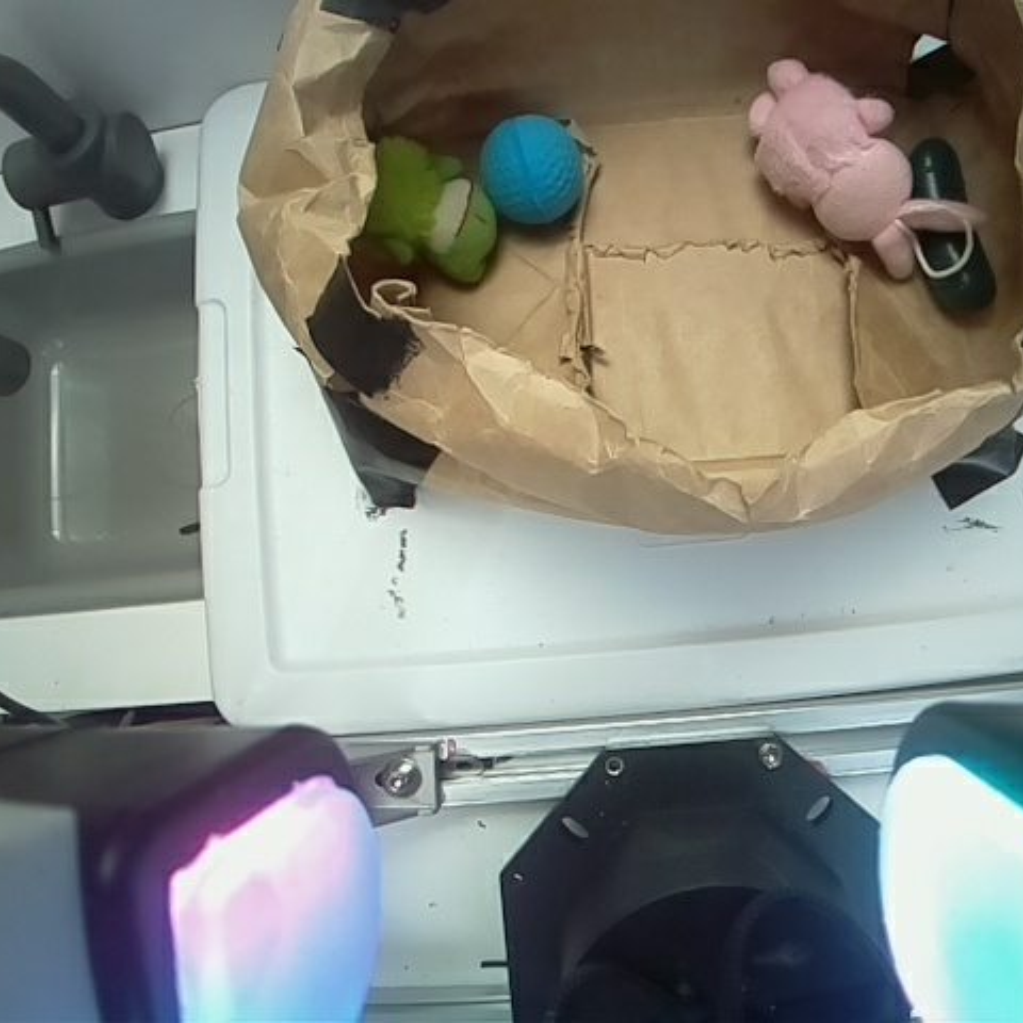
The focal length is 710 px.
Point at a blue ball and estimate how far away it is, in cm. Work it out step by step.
Position in the image: (531, 169)
Endpoints: (531, 116), (531, 224)
Span in the image = 224 − 116 = 108 px
Actual span ≈ 4.0 cm
Distance = focal length × actual span / span in the image = 710 × 4.0 / 108 = 26.3 cm
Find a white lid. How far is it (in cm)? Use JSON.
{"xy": [704, 619], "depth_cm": 28.6}
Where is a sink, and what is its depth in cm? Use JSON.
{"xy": [65, 448], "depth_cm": 39.0}
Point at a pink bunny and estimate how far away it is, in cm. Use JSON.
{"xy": [832, 154], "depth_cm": 25.5}
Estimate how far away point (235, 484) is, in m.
0.299
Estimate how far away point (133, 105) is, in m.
0.319
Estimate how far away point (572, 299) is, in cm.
28.9
